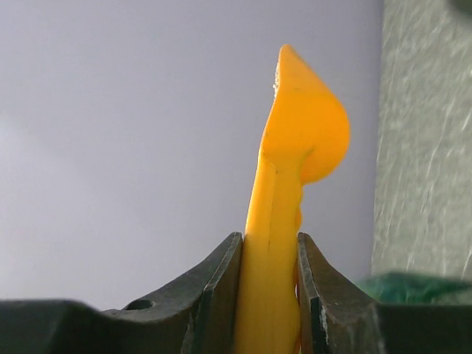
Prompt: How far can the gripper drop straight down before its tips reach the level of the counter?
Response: The tips are 9.6in up.

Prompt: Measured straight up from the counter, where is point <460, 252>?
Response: It's 0.0in up.

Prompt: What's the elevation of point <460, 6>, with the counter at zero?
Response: It's 2.2in up.

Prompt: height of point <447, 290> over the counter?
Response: Its height is 2.8in.

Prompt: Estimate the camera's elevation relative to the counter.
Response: The camera is at 9.8in.

